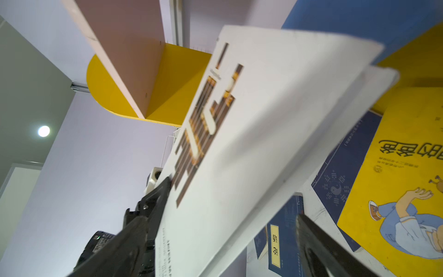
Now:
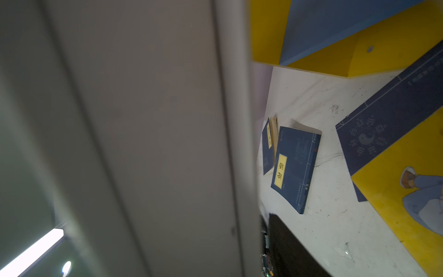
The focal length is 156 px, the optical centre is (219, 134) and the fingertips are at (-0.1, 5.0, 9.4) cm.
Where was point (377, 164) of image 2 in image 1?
[349, 205]
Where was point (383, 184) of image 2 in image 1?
[361, 222]
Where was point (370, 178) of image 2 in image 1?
[350, 220]
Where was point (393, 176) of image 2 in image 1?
[364, 212]
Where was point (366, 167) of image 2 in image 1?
[343, 211]
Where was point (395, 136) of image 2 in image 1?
[352, 181]
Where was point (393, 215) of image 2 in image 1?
[381, 251]
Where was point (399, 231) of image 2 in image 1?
[392, 266]
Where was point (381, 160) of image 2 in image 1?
[351, 201]
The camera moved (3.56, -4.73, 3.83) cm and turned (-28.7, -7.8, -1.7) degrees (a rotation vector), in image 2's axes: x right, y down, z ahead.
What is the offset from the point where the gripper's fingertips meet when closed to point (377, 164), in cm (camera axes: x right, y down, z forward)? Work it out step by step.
Same point in image 1: (349, 205)
Lens distortion: small, but non-square pixels can throw off triangulation
Depth by eye ≈ 19.6 cm
Right of the camera ≈ 20.0 cm
Down from the camera ≈ 3.5 cm
Offset = (right, down, depth) - fingertips = (20.0, 3.5, 19.6) - (-0.1, 5.0, 9.4) = (20.1, -1.5, 10.2) cm
Would closing now pinch that exact spot? no
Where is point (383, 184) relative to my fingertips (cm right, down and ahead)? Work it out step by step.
Same point in image 1: (361, 222)
Lens distortion: small
Without the rotation = (361, 222) rotated by (28.7, 7.8, 1.7) degrees = (377, 145)
Shift in y = 145 - 184 = -39 px
Pixels from centre = 145 - 134 = 11 px
Depth = (focal length · move down - pixels from centre · move ahead) / shift = (156 · (-4.73) - 11 · 3.83) / (-39) = (-737.88 - 42.13) / (-39) = -780.01 / (-39) = 20.0 cm
Right of the camera ≈ 21.2 cm
Down from the camera ≈ 6.1 cm
Offset = (right, down, depth) - fingertips = (21.2, 6.1, 20.0) - (-0.1, 5.0, 9.4) = (21.3, 1.1, 10.6) cm
Would closing now pinch that exact spot? no
